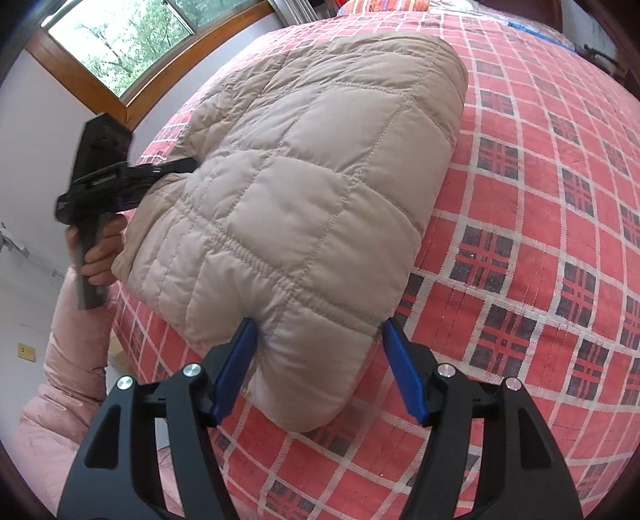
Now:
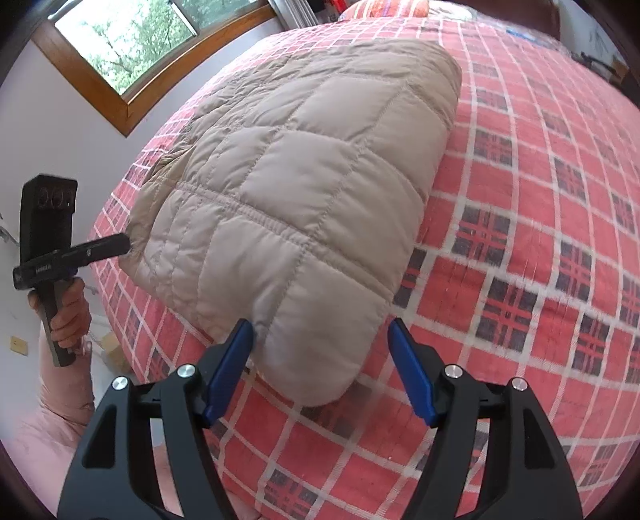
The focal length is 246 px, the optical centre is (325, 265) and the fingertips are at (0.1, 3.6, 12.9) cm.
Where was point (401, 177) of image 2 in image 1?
[396, 212]
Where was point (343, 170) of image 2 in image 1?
[332, 208]
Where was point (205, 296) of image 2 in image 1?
[195, 324]
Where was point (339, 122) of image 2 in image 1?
[332, 147]
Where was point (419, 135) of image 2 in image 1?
[420, 160]
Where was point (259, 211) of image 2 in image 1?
[246, 249]
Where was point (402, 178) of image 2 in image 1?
[397, 212]
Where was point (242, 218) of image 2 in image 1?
[228, 254]
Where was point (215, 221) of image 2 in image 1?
[202, 252]
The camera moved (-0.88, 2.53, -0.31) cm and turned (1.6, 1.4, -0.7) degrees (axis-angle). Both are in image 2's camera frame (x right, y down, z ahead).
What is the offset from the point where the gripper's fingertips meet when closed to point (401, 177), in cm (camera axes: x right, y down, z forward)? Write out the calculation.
Match in image 1: (396, 212)
Lens distortion: too large to triangulate
Estimated depth ≈ 12.2 cm
Right of the camera ≈ 4.1 cm
Down from the camera ≈ -4.7 cm
Offset = (right, down, depth) - fingertips = (4.1, -4.7, 12.2) - (0.1, 3.6, 12.9) = (4.0, -8.3, -0.7) cm
Between the fingers? no
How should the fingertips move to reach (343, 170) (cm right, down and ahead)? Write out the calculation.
Match in image 1: (332, 208)
Lens distortion: too large to triangulate
Estimated depth ≈ 11.6 cm
Right of the camera ≈ 0.9 cm
Down from the camera ≈ -4.7 cm
Offset = (right, down, depth) - fingertips = (0.9, -4.7, 11.6) - (0.1, 3.6, 12.9) = (0.8, -8.3, -1.3) cm
Between the fingers? no
